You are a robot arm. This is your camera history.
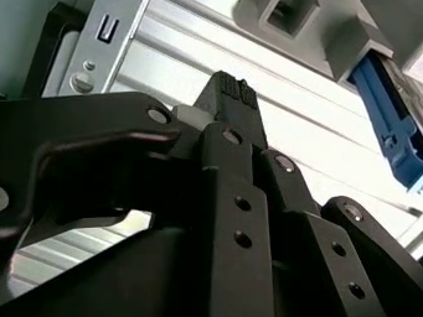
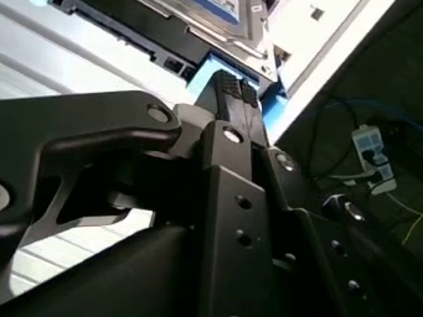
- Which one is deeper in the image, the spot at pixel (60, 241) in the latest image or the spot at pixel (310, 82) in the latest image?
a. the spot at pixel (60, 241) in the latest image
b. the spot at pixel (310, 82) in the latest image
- a
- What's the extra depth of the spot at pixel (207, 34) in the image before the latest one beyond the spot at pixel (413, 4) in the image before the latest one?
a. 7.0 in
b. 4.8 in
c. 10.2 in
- b
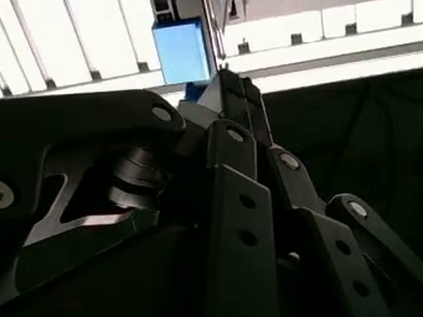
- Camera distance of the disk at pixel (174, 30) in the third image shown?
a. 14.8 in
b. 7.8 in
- b
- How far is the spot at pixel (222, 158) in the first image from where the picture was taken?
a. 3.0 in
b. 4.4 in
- b
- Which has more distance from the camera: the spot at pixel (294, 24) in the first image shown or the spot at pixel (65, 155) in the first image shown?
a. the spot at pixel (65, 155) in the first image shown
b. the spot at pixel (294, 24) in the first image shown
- b
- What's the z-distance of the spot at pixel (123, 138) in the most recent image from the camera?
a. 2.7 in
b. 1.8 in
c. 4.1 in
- c
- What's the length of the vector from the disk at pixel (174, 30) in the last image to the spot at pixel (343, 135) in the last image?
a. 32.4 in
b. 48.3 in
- b
